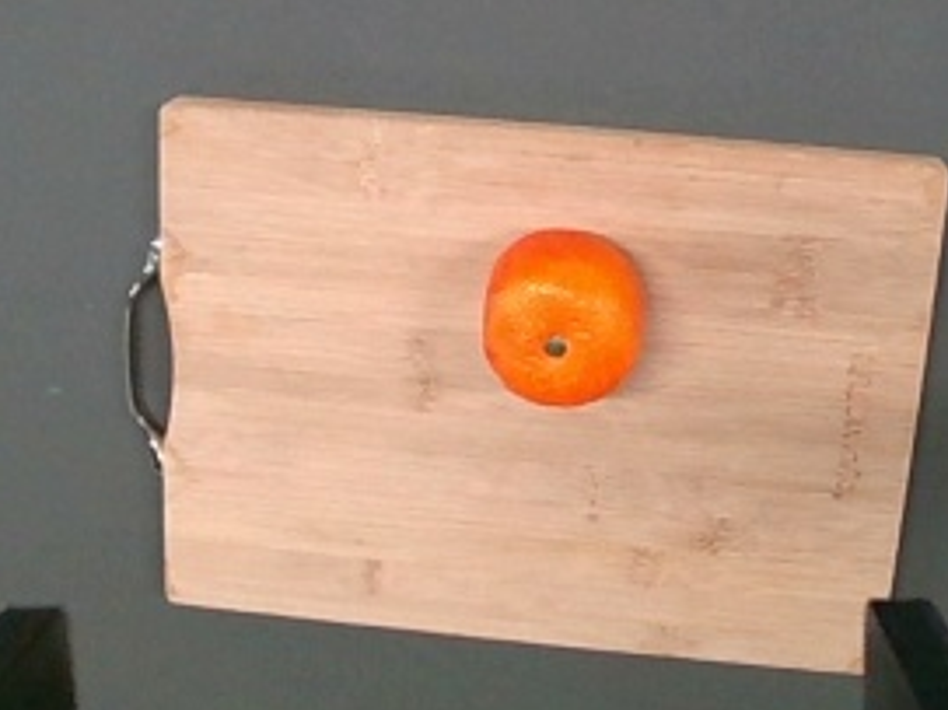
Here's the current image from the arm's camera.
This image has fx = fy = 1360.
Of the orange and the board, which sits deeper in the scene?
Answer:
board
Not the length, the width: how wide is the board (cm)? Just the number.
Answer:
32.7
The orange — how wide is it in reality (cm)? Just the number.
Answer:
6.3
